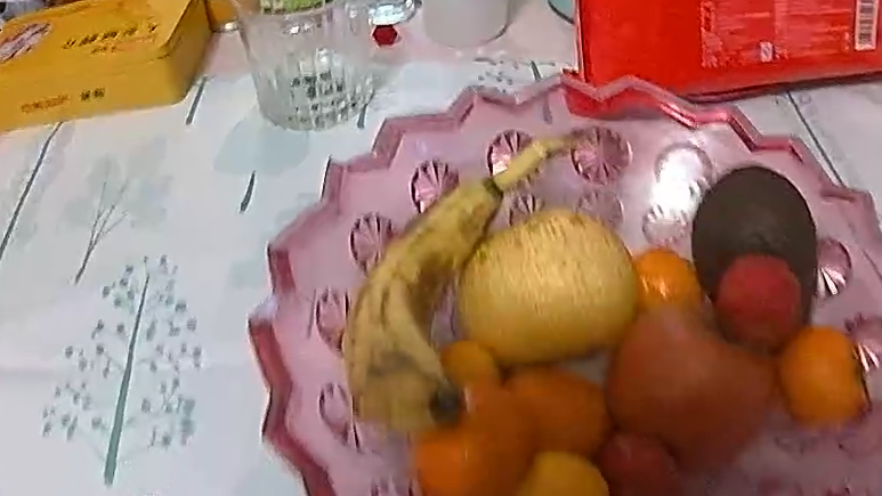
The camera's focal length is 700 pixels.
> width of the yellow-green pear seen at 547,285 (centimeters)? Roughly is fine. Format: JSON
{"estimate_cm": 7}
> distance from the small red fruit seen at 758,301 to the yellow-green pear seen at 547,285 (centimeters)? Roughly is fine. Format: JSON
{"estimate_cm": 8}
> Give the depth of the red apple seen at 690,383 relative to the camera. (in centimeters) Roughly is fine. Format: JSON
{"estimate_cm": 25}
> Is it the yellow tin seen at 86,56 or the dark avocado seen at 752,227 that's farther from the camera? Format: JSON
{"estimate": "yellow tin"}
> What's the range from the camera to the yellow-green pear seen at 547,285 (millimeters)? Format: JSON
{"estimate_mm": 263}
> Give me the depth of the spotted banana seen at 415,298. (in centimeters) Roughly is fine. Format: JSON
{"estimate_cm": 26}
